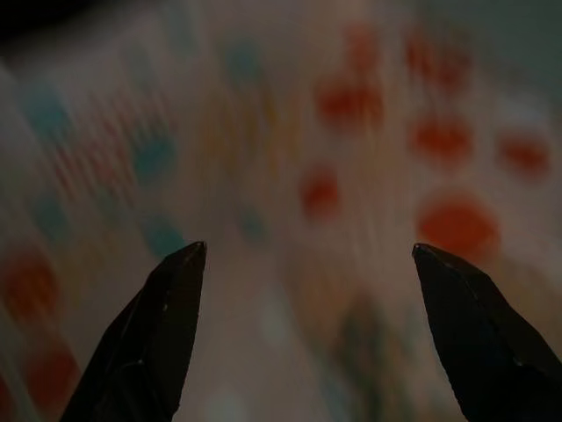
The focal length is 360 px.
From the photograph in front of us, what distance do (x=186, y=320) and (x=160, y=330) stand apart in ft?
0.06

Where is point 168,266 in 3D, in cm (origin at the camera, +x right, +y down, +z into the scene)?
(-2.9, 1.5, 9.0)

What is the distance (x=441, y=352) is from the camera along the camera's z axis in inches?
3.57

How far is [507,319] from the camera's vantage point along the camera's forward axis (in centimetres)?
7.2

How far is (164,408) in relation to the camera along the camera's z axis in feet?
0.24

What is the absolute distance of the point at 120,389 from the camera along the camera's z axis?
64 millimetres

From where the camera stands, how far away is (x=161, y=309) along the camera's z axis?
76mm

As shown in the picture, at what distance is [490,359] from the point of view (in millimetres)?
73

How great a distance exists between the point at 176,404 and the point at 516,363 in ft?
0.23

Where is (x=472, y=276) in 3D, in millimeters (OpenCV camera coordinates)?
(44, 16, 82)

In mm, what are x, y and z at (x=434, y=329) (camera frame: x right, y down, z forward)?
(41, 33, 95)

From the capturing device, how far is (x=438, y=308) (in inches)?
3.62

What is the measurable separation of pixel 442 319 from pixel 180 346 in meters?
0.07

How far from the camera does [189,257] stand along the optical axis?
0.314ft

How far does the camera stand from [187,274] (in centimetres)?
9.1

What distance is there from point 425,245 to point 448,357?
0.03m
